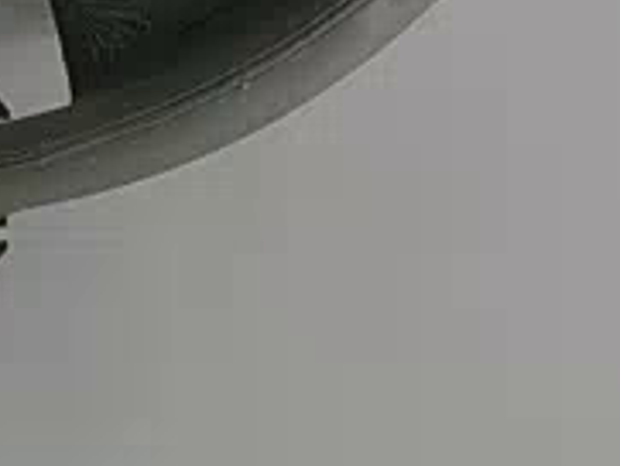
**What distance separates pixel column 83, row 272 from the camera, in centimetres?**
35.0

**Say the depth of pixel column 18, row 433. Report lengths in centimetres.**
34.5

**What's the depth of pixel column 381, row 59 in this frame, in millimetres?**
363

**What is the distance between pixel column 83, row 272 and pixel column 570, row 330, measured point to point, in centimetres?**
23.5

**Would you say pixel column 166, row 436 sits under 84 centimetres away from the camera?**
Yes.

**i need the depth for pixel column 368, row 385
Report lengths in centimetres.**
35.6

